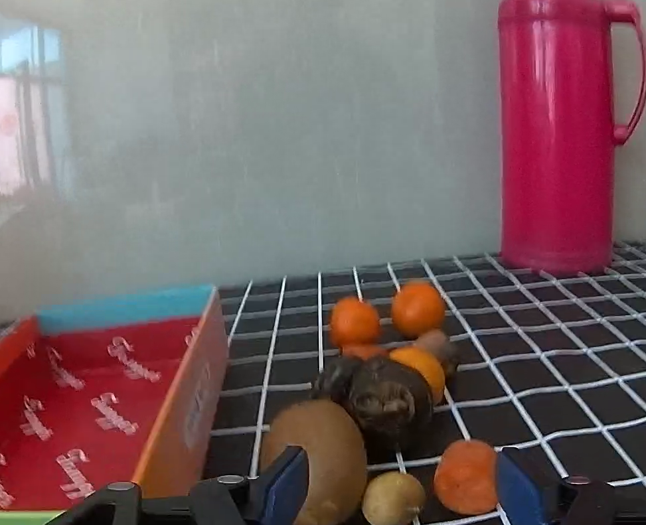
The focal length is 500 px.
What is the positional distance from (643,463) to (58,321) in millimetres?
428

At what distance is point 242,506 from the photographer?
0.093 metres

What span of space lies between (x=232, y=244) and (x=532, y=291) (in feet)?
1.136

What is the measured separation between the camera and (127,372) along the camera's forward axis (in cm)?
37.2

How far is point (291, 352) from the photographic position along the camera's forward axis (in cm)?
38.5

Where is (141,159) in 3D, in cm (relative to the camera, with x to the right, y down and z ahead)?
(-22.1, -12.8, 56.4)

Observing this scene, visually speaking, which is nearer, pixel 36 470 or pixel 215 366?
pixel 36 470

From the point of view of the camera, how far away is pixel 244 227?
1.930 feet

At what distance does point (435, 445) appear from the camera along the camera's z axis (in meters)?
0.250

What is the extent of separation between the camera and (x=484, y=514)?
0.638 ft

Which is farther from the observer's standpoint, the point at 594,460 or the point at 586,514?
the point at 594,460

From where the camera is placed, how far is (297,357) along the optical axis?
37.4cm

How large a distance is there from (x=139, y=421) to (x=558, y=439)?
0.857ft

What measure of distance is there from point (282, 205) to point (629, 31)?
0.521m

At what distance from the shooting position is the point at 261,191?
0.579m

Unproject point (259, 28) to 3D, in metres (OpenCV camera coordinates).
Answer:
(-0.082, -0.273, 0.531)

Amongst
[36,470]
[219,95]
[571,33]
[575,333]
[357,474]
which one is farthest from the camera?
[219,95]

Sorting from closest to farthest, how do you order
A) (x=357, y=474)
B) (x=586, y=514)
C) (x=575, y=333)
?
(x=586, y=514)
(x=357, y=474)
(x=575, y=333)

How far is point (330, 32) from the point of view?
53.5 centimetres

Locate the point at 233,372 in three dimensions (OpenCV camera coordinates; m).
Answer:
(-0.068, 0.080, 0.362)

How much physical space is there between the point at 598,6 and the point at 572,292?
0.314 metres

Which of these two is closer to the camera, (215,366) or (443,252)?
(215,366)

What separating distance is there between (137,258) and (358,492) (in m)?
0.481
